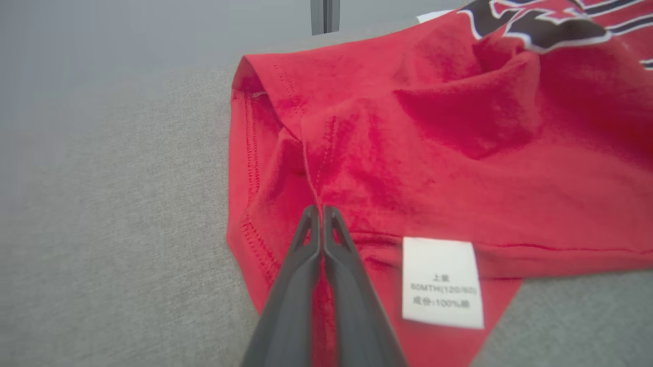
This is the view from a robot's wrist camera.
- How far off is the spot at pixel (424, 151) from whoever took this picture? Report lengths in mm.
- 129 mm.
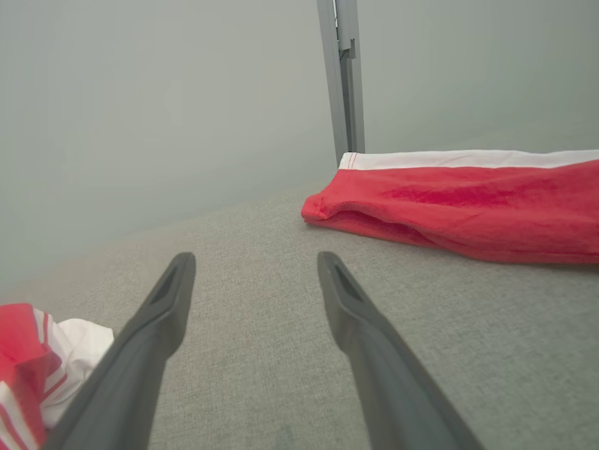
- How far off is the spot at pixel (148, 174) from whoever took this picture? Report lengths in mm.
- 614 mm.
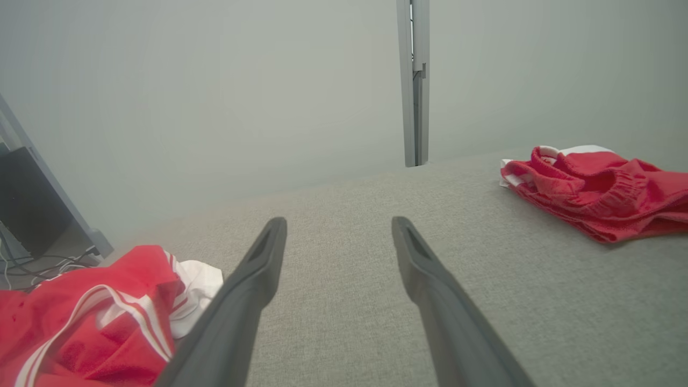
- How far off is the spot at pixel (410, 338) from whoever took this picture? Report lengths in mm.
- 184 mm.
